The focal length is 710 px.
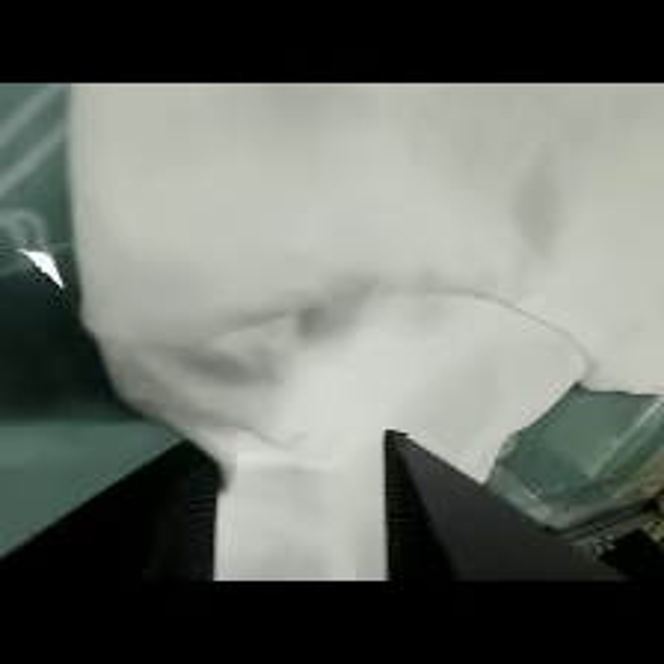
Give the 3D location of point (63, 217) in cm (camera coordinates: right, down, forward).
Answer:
(-4.1, -2.1, 11.9)

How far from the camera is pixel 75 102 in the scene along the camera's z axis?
107 millimetres

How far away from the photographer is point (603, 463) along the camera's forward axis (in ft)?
1.456

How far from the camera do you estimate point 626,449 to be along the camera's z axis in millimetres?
448

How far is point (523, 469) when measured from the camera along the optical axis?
0.361m

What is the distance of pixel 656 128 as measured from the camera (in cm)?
20.6

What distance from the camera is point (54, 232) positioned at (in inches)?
4.73

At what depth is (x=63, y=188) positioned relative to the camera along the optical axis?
0.379ft

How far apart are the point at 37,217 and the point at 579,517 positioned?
0.490m

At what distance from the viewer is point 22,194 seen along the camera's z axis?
113 millimetres

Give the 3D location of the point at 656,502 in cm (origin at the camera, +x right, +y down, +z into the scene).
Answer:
(32.0, 14.7, 65.5)

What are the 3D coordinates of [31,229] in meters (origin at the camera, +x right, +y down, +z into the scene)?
(-0.046, -0.019, 0.118)

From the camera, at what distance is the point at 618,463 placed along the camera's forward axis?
46.4cm
